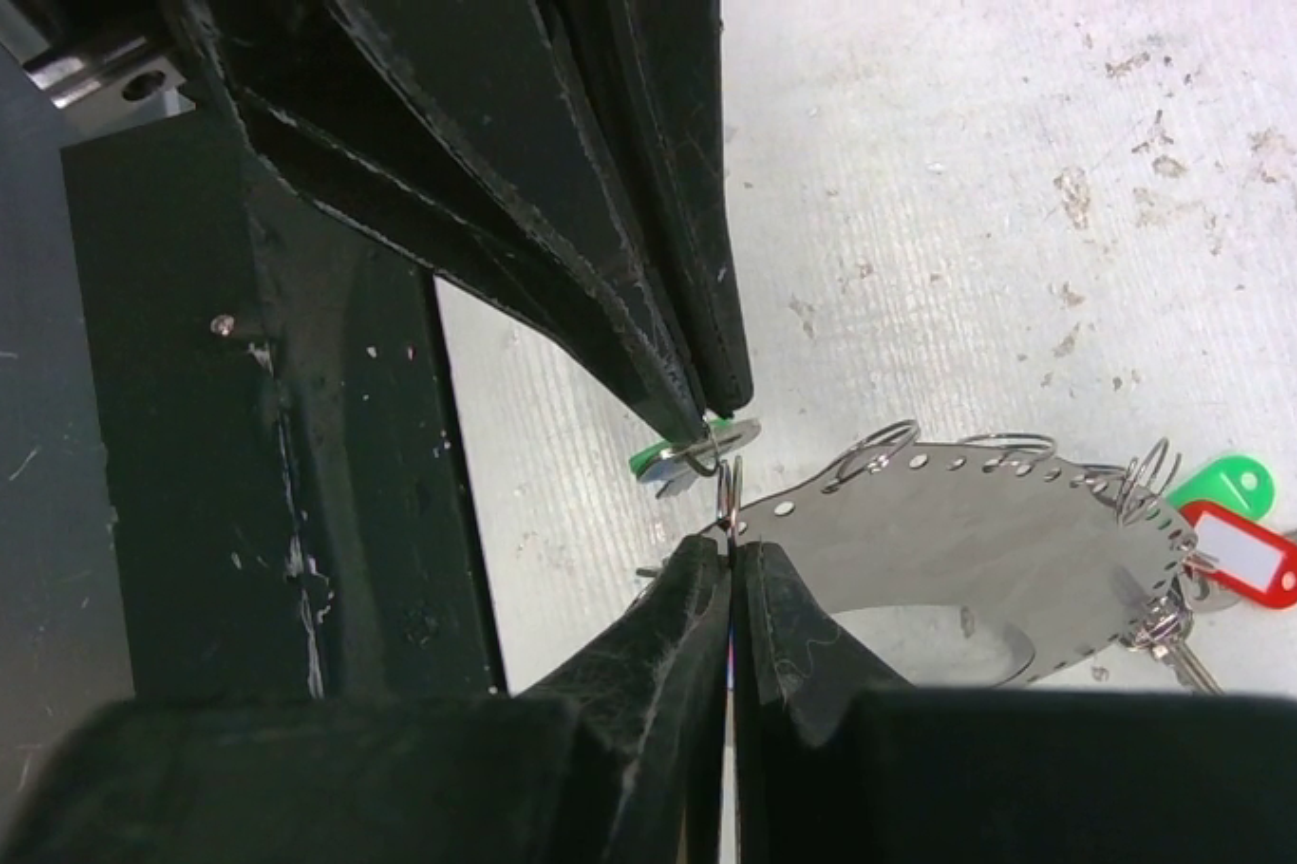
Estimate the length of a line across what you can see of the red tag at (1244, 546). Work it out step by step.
Actual size ≈ 2.1 cm
Edge pixels: (1225, 585), (1256, 524)
Size in pixels = √((1256 - 1225)² + (585 - 524)²) = 68 px
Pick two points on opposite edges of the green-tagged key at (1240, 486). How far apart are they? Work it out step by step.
Actual size ≈ 2.7 cm
Edge pixels: (1191, 478), (1275, 493)
Size in pixels = √((1275 - 1191)² + (493 - 478)²) = 85 px
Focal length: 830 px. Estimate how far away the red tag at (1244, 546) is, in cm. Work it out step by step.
Depth = focal length · actual size / size in pixels = 830 · 2.1 / 68 = 25.6 cm
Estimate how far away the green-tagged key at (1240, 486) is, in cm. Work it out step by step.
Depth = focal length · actual size / size in pixels = 830 · 2.7 / 85 = 26.4 cm
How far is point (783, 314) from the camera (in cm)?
28.5
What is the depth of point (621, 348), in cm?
12.2
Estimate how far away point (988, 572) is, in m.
0.195
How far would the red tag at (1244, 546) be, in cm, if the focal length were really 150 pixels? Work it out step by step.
Depth = focal length · actual size / size in pixels = 150 · 2.1 / 68 = 4.6 cm
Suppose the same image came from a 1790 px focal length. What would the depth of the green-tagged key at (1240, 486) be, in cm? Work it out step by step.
Depth = focal length · actual size / size in pixels = 1790 · 2.7 / 85 = 56.9 cm
